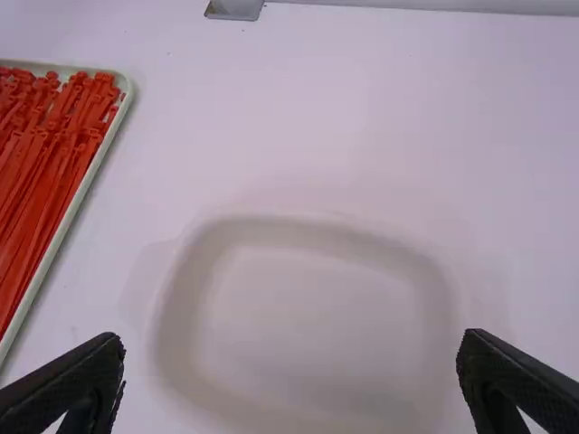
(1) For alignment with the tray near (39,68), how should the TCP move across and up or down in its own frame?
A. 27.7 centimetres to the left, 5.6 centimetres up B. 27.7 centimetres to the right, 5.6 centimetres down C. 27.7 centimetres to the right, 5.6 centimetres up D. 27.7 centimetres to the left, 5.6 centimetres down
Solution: A.
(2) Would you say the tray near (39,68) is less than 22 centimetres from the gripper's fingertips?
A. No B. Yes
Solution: A.
